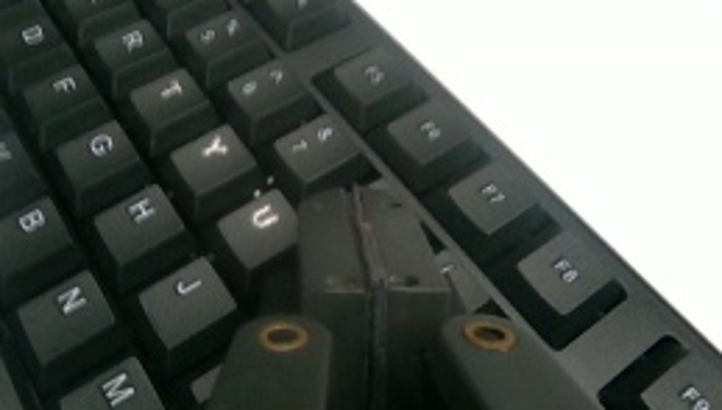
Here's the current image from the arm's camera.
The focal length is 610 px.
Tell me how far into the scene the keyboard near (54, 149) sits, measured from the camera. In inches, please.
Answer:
about 4.7 inches
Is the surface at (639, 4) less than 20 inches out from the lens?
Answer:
yes
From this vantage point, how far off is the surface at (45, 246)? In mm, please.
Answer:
about 107 millimetres
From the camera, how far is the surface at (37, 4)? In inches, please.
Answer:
about 5.5 inches
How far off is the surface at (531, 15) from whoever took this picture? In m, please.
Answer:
about 0.184 metres
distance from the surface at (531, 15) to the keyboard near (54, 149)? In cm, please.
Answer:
about 13.7 centimetres
